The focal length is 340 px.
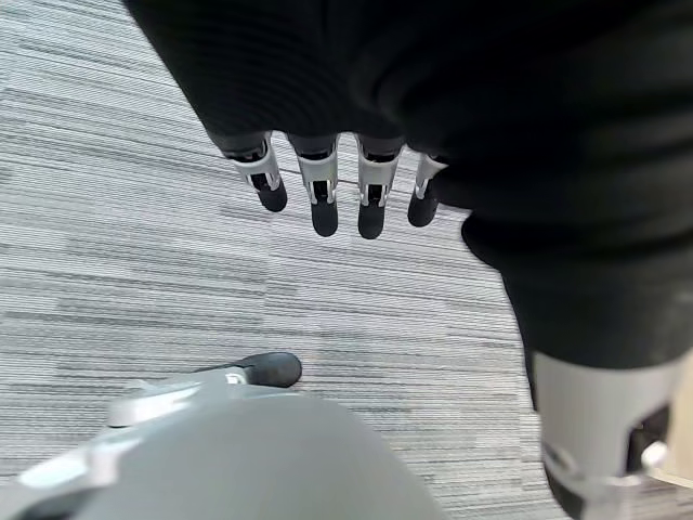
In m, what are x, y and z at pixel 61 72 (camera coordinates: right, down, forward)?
(-0.480, -0.339, 0.543)

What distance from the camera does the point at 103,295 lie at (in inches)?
19.98

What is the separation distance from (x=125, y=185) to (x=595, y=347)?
65.3cm

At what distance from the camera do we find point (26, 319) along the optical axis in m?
0.477

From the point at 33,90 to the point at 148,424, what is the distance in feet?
2.049

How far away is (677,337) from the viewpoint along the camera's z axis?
0.067 m

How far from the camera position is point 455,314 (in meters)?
0.673

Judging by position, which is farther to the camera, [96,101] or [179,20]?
[96,101]

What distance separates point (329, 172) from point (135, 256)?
0.497m

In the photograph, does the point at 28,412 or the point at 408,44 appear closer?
the point at 408,44

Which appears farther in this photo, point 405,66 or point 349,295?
point 349,295

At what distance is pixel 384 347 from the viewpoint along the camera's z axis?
614 millimetres

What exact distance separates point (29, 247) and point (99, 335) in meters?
0.163

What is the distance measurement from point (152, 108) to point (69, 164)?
6.20 inches

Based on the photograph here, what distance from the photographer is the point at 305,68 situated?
7.0cm

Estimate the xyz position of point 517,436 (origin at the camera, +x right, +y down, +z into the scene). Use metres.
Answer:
(0.318, 0.308, 0.665)

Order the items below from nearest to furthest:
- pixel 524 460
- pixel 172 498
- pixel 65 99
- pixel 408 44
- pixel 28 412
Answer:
pixel 408 44 → pixel 172 498 → pixel 28 412 → pixel 65 99 → pixel 524 460

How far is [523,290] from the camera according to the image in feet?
0.238

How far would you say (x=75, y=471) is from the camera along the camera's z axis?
0.181 m

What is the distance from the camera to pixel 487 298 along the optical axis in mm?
705

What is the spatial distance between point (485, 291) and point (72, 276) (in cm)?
72.6

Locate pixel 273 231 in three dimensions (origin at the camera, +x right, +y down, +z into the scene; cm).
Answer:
(-14.4, -8.5, 59.2)

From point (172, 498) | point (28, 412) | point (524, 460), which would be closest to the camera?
point (172, 498)
